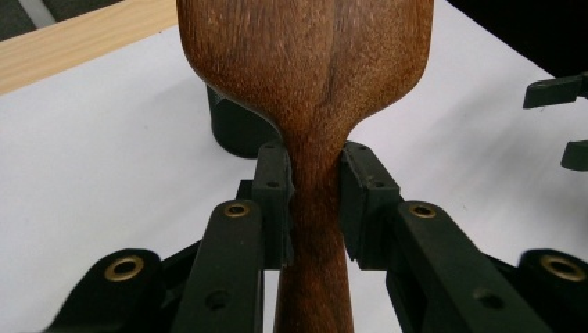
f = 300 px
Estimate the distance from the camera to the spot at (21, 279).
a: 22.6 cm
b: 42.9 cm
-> a
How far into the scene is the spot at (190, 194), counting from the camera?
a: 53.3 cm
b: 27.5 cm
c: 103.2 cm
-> b
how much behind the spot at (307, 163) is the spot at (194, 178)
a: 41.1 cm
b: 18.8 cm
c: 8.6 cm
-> b
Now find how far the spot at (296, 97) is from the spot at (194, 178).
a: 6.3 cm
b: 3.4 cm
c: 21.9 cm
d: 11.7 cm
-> c
